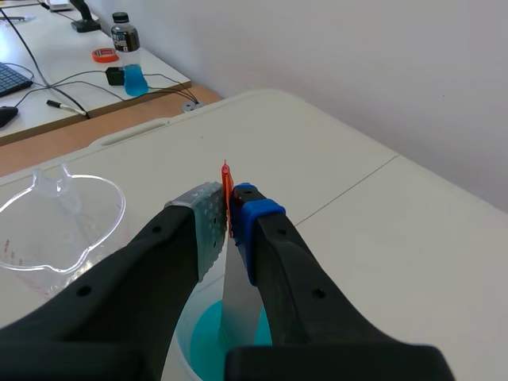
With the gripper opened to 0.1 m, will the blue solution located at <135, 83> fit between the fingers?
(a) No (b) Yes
b

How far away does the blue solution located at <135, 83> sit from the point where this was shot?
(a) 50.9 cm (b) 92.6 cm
b

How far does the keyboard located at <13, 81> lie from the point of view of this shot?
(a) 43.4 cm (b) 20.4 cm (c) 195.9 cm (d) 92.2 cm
d

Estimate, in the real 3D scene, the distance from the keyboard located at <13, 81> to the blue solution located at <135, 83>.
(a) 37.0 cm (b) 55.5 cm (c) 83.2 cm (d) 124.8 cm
a

